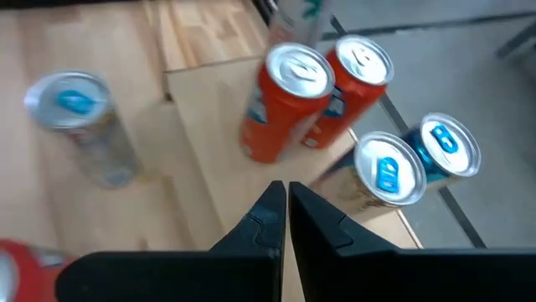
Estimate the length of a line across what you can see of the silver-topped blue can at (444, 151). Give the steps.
Real size ≈ 5.1 cm
Edge pixels: (426, 116), (459, 179)
Size in pixels = √((459 - 426)² + (179 - 116)²) = 71 px
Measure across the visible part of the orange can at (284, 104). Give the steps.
Real size ≈ 5.8 cm
Edge pixels: (252, 94), (319, 115)
Size in pixels = √((319 - 252)² + (115 - 94)²) = 70 px
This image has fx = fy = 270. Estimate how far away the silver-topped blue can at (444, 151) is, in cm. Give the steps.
Distance = focal length × real size / size in pixels = 270 × 5.1 / 71 = 19.4 cm
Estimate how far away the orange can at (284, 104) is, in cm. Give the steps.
Distance = focal length × real size / size in pixels = 270 × 5.8 / 70 = 22.4 cm
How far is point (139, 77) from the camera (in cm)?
37.0
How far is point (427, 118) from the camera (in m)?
0.208
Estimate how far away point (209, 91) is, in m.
0.333
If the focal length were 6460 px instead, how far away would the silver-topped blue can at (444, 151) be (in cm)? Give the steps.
Distance = focal length × real size / size in pixels = 6460 × 5.1 / 71 = 464.0 cm
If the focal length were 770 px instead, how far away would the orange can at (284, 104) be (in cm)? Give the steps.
Distance = focal length × real size / size in pixels = 770 × 5.8 / 70 = 63.8 cm
